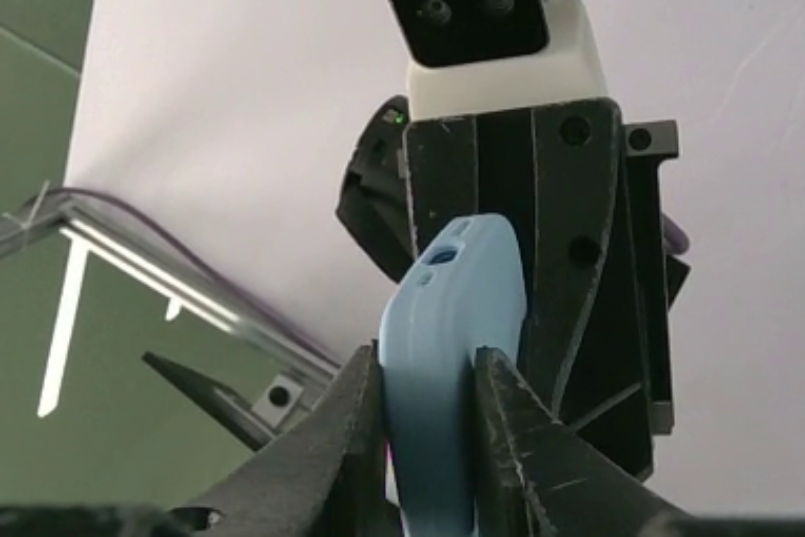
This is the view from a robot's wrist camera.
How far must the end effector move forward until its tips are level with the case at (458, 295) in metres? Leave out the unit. 0.006
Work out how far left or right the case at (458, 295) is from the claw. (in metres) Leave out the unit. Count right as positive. 0.004
